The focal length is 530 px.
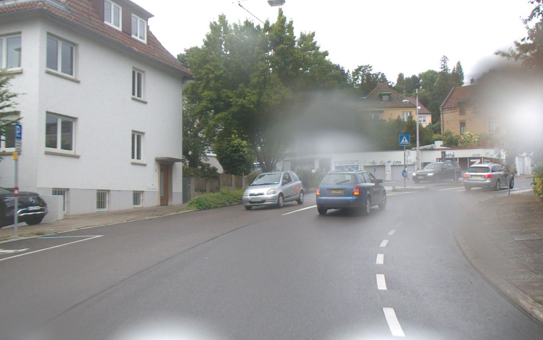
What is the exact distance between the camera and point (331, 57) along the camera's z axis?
32.3m

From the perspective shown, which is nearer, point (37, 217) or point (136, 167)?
point (37, 217)

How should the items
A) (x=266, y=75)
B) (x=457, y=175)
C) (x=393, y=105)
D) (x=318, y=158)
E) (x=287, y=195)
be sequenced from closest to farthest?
(x=287, y=195) < (x=266, y=75) < (x=457, y=175) < (x=318, y=158) < (x=393, y=105)

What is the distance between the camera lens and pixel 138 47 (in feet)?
85.4

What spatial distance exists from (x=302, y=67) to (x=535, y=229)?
1981 centimetres

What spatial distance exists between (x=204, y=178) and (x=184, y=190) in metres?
3.47

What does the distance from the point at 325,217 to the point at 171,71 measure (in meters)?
15.9

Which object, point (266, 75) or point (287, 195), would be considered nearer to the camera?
point (287, 195)

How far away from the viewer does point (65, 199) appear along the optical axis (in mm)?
21337

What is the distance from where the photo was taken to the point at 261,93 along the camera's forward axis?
98.8 ft

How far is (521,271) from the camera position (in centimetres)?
760

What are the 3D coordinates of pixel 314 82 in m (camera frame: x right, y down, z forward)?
(2.58, -5.05, 31.82)

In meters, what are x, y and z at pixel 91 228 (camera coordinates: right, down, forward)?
(-5.74, 1.76, 16.86)

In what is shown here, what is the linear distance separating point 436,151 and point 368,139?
9.19 meters

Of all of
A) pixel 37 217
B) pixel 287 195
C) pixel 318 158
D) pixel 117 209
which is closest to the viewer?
pixel 37 217

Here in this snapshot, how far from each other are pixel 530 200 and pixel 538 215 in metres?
5.26

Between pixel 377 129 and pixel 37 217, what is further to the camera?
pixel 377 129

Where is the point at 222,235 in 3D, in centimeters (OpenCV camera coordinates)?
(-115, 146, 1234)

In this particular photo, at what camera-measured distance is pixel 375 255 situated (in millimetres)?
9534

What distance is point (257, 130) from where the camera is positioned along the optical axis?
3246 centimetres

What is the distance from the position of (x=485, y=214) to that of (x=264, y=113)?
18.1 m

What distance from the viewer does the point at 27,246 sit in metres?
12.5

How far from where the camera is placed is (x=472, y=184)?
28.8m
